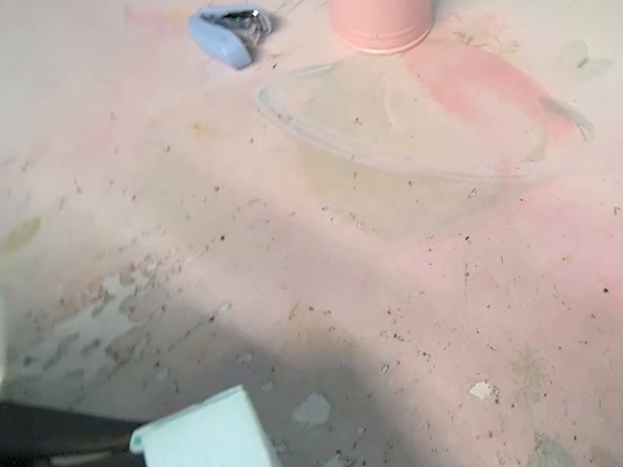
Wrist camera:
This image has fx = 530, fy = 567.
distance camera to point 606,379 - 296 mm
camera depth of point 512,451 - 293 mm
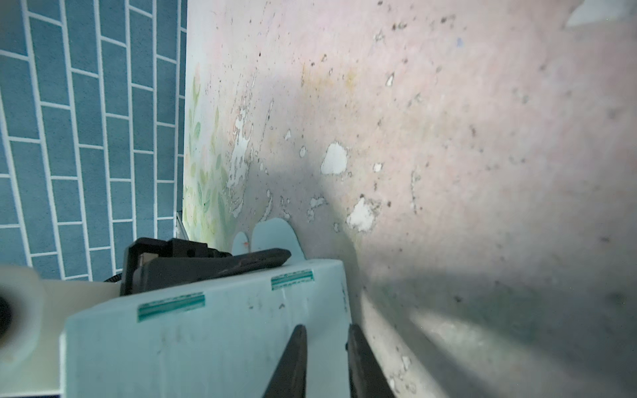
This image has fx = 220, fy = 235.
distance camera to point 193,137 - 414 mm
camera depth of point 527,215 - 67 mm
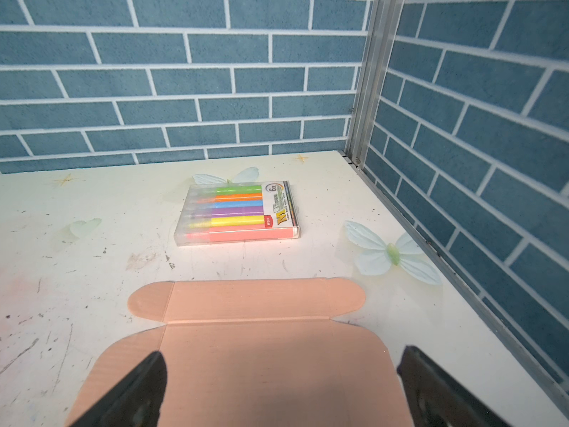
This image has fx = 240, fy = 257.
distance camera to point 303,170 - 415 mm
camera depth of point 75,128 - 395 mm
